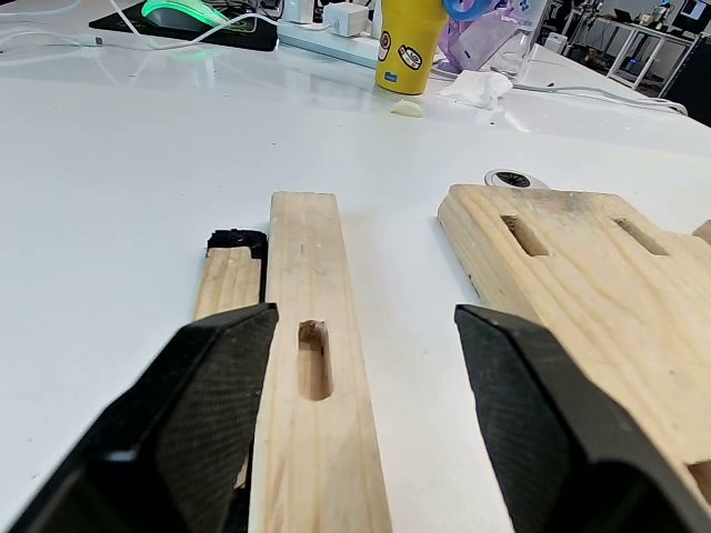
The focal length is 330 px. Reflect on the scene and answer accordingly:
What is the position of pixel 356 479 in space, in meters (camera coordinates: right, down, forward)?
(-0.002, 0.050, 0.090)

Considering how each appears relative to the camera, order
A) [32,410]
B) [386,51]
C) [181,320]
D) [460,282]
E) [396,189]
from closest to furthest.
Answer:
[32,410]
[181,320]
[460,282]
[396,189]
[386,51]

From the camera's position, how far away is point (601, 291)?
15.8 centimetres

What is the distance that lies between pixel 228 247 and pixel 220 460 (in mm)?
115

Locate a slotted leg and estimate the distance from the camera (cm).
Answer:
(314, 378), 11.8 cm

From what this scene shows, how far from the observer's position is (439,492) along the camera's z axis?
4.28 inches

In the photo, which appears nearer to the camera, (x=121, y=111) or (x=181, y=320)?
(x=181, y=320)

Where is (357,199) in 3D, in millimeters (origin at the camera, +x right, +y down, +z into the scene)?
(-3, -62, 229)

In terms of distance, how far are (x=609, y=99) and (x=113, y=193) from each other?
2.549 ft

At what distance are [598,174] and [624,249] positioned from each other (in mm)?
190

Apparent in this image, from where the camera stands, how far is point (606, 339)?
13.5cm

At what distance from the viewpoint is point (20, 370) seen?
114 millimetres

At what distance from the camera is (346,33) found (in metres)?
0.49

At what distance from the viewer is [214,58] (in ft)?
1.35

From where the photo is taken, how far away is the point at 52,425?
10.4cm

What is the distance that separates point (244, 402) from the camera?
0.08m

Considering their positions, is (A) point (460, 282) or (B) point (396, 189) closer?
(A) point (460, 282)

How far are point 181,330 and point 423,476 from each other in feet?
0.29
